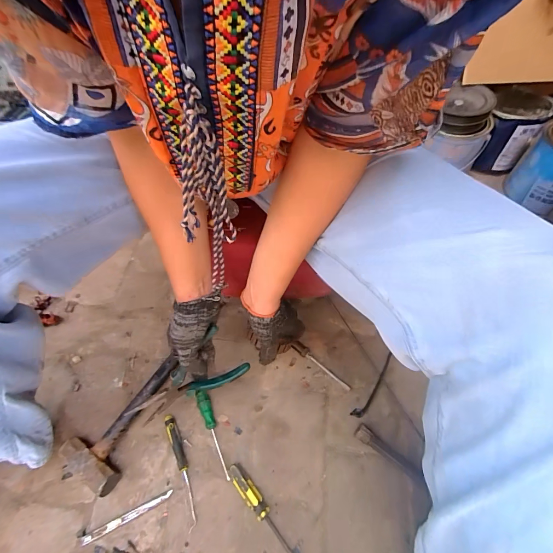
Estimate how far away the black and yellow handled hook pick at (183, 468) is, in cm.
50.0
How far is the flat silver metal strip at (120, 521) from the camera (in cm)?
46.9
